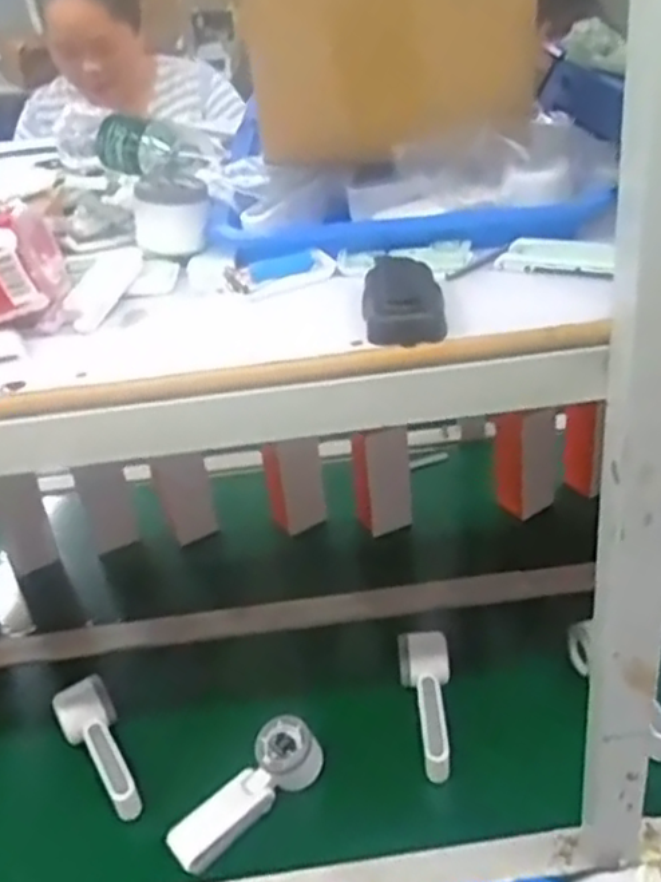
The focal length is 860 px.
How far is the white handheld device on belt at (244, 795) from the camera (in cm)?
88.0
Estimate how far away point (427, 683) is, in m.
0.925
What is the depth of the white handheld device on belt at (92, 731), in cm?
93.0
